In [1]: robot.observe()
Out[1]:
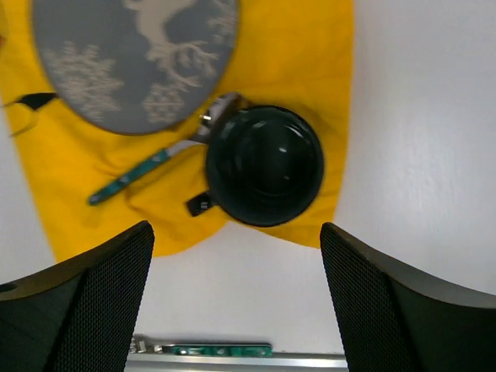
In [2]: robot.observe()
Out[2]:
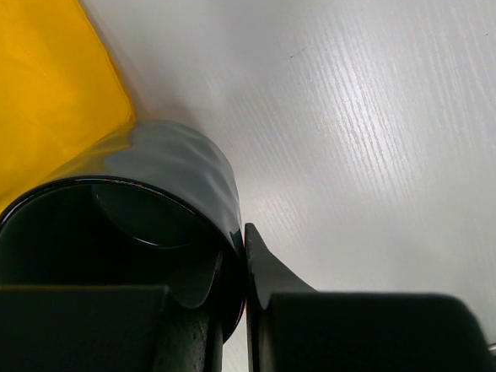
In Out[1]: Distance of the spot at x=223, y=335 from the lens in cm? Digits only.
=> 37.5
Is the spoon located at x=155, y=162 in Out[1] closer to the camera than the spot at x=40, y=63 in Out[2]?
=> No.
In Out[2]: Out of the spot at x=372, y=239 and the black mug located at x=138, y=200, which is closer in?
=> black mug located at x=138, y=200
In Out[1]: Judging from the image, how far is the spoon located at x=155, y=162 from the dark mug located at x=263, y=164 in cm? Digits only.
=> 11.6
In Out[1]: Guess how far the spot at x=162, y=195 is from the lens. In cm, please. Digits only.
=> 35.7
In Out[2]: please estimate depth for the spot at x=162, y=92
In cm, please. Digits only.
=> 20.4
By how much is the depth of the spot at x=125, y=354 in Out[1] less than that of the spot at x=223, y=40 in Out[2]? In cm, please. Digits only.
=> 8.0
